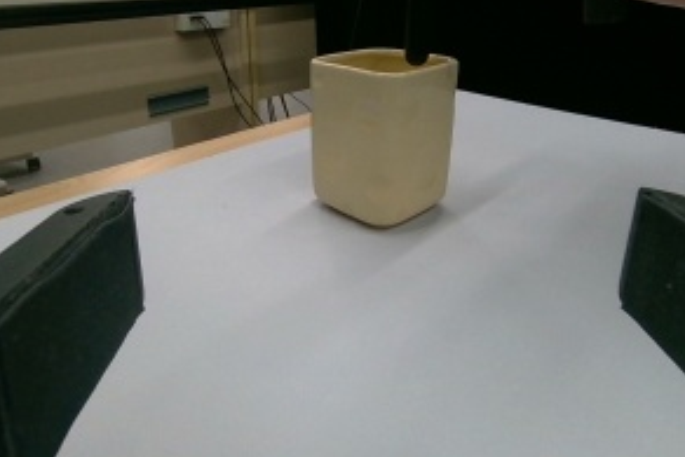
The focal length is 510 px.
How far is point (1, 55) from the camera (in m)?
1.23
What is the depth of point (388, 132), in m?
0.32
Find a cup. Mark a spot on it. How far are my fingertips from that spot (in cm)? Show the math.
Where the fingertips would meet: at (367, 212), depth ≈ 11.4 cm
Cup: at (383, 101), depth ≈ 31.2 cm
Forward = object depth - fingertip depth = 31.2 - 11.4 = 19.8 cm
Right of the fingertips ≈ 2.7 cm
Down from the fingertips ≈ -5.5 cm
Straight-line distance = √(forward² + right² + down²) = √(19.8² + 2.7² + (-5.5)²) = 20.7 cm
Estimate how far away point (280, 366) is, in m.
0.24
